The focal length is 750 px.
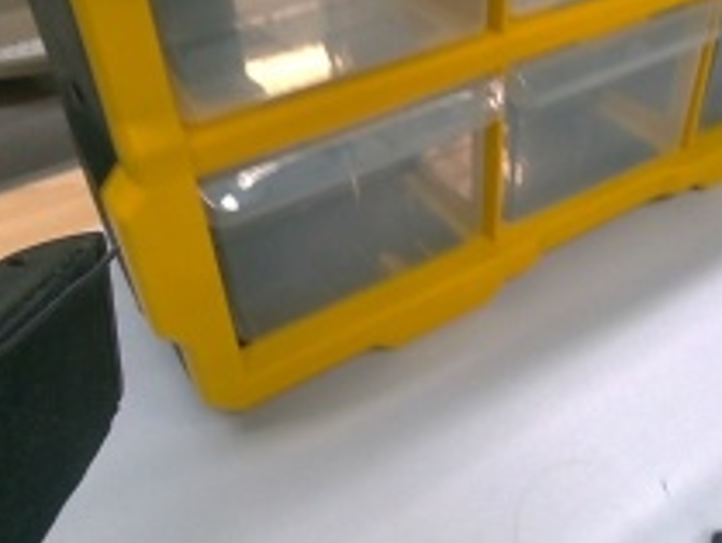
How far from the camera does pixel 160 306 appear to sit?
0.778ft

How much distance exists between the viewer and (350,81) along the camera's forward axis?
23.8 centimetres

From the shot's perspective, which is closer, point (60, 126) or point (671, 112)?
point (671, 112)

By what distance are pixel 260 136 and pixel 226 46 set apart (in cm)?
3.0

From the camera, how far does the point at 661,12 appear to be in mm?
292

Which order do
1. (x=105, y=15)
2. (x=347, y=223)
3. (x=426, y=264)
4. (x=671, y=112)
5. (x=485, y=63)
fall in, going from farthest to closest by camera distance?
(x=671, y=112), (x=426, y=264), (x=347, y=223), (x=485, y=63), (x=105, y=15)

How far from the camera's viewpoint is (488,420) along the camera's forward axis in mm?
285

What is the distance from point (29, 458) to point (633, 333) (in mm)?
277

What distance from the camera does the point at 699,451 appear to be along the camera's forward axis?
0.268m

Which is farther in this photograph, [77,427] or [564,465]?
[564,465]

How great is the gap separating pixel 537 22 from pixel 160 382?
0.203 meters

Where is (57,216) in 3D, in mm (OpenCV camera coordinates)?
(-174, -32, 433)

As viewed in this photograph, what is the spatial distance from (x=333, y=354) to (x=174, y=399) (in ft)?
0.219

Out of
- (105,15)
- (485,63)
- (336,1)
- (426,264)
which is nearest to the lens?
(105,15)

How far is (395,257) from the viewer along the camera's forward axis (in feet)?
0.998

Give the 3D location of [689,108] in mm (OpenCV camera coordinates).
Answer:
(157, -77, 348)

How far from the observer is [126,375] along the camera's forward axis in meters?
0.315

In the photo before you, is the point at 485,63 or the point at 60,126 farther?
the point at 60,126

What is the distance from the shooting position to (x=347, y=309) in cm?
29.9

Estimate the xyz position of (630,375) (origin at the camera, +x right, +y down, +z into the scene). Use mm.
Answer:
(106, 41, 296)

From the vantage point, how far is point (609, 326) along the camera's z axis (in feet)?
1.032

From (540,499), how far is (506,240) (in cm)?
11.0

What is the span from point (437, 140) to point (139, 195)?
103 mm
